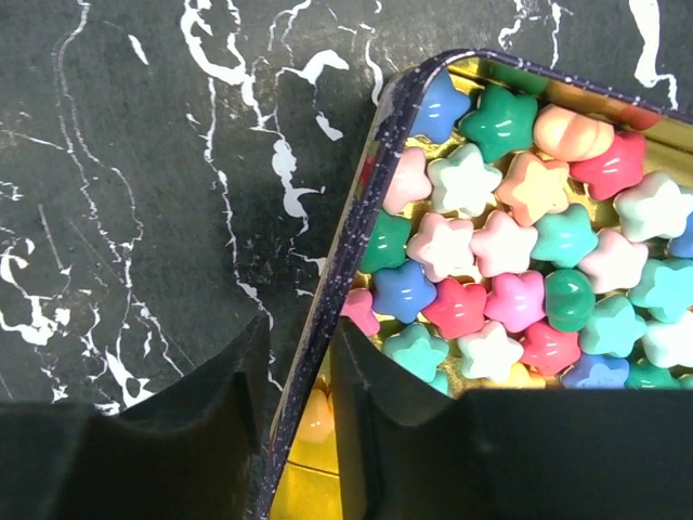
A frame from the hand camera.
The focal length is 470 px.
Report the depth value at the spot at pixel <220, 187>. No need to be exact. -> 17 centimetres
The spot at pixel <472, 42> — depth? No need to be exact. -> 16 centimetres
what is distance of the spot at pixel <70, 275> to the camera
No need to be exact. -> 18 centimetres
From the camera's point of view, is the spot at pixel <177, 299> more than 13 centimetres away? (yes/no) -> yes
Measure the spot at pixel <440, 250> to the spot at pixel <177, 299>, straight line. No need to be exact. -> 10 centimetres
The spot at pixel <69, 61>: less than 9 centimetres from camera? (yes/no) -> no
